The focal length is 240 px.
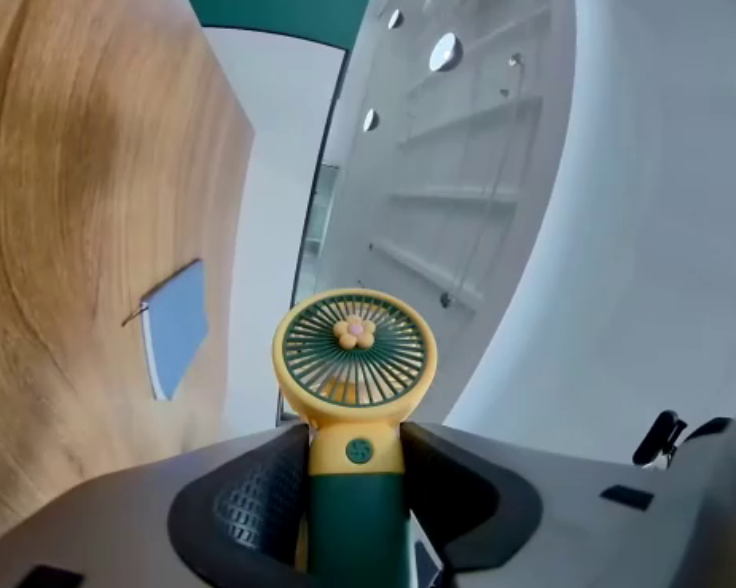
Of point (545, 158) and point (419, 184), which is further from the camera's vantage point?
point (419, 184)

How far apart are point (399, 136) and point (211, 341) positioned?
19.368 ft

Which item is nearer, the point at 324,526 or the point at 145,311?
the point at 324,526

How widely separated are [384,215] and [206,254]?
5536mm

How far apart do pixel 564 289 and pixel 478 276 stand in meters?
1.635

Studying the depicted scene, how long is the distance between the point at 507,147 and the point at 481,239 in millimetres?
1306

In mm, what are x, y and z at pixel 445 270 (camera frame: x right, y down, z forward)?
(1223, -384, 3762)

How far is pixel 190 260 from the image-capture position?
351 millimetres

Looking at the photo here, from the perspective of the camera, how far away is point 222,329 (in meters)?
0.706

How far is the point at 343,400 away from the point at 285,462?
0.031m

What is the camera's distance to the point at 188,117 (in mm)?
218

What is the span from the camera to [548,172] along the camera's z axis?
3.783 feet

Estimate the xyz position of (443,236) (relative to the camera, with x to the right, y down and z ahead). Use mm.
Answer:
(1253, -955, 3907)

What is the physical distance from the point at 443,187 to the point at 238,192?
13.381ft

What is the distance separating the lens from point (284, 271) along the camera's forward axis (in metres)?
0.814

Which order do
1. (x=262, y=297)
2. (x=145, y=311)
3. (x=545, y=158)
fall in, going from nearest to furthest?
(x=145, y=311) → (x=262, y=297) → (x=545, y=158)

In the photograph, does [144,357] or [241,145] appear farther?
[241,145]

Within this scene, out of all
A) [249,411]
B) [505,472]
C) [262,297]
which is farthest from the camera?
[249,411]

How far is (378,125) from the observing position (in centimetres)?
481.4

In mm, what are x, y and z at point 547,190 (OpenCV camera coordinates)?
(1017, -595, 1165)

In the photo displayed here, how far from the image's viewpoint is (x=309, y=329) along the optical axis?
0.102m

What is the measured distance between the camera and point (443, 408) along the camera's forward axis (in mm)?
1701

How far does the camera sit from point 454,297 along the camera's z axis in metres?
3.500
